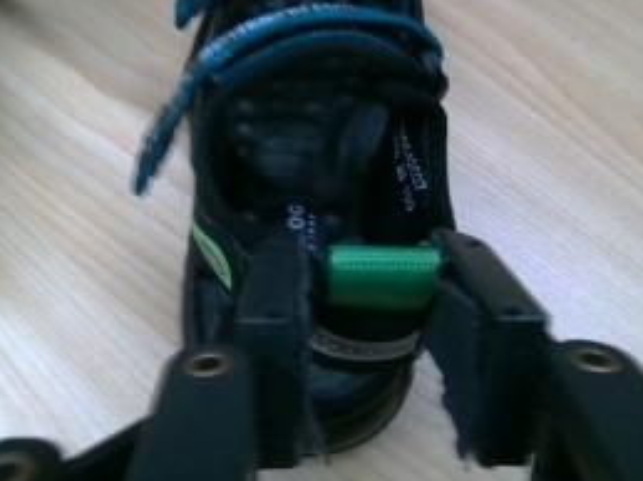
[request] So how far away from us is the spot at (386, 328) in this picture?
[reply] Around 109 mm
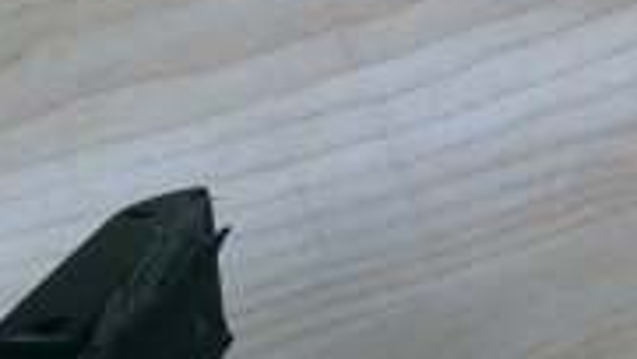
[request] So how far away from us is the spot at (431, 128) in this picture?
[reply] Around 172 mm
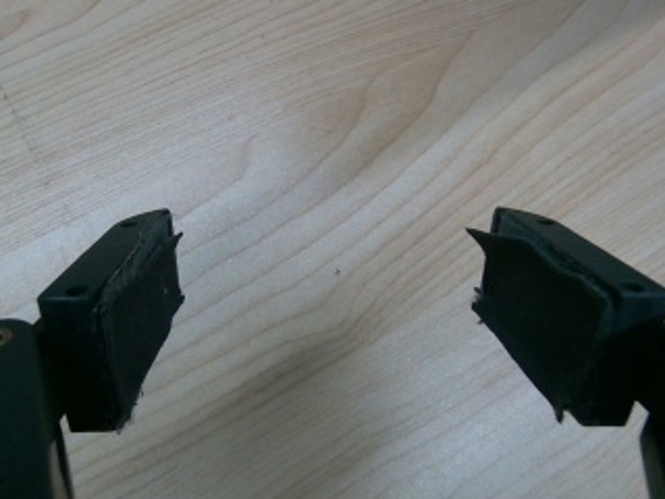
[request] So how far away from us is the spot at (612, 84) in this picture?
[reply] Around 196 mm
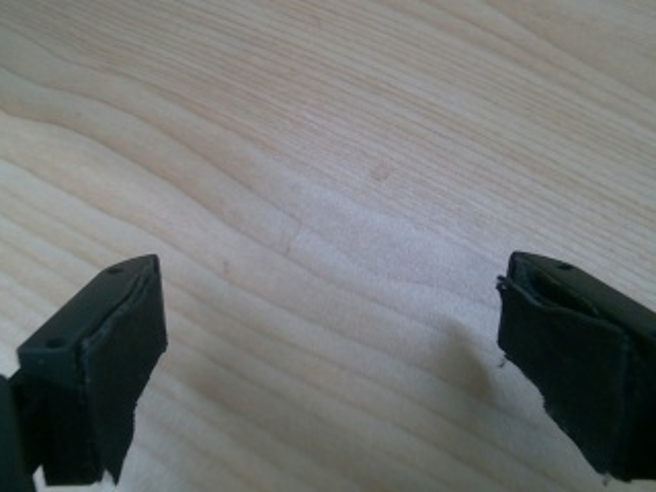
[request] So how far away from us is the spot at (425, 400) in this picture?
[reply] Around 110 mm
